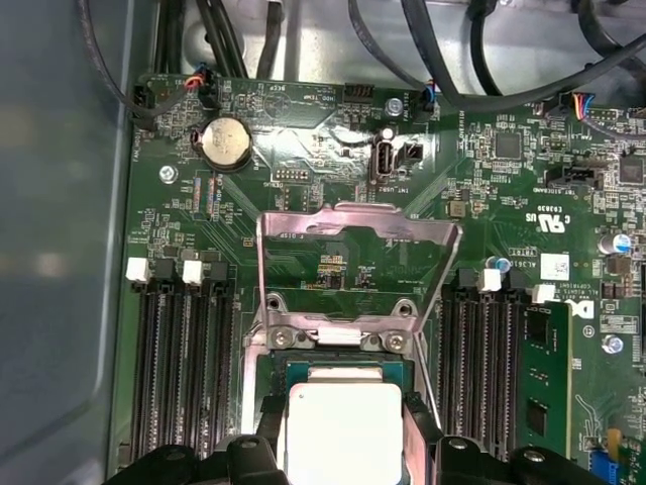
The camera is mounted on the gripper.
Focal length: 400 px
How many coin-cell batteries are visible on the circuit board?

One

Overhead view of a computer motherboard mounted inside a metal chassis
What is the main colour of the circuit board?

Green

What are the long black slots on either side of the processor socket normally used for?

They are normally used to hold memory modules and connect them to the motherboard.

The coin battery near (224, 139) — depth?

6.5 inches.

